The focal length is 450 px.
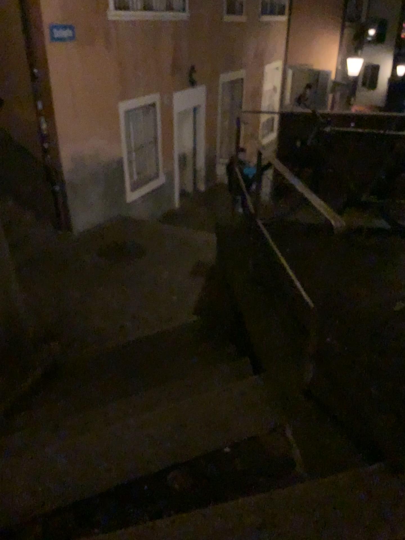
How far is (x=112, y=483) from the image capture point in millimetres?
1697

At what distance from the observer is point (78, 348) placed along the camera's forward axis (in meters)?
4.30

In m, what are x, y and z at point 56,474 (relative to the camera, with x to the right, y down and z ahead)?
(-0.56, 0.81, 1.73)

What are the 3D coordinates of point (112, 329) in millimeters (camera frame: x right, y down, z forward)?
(-949, 686, 4766)

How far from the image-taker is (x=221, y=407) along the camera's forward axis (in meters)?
2.07

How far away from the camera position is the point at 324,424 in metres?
1.96

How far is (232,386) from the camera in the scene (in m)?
2.31

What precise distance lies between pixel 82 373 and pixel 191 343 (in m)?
0.86

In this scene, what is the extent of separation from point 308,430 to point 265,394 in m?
0.29

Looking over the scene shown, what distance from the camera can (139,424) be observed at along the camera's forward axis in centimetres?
206

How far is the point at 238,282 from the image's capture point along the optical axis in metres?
3.08

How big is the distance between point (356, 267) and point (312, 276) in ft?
1.17

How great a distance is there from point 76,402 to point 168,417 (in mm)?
735

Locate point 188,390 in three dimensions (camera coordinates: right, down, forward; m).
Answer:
(-0.08, 0.69, 2.47)

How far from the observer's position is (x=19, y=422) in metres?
2.35

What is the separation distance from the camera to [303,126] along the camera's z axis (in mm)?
3662
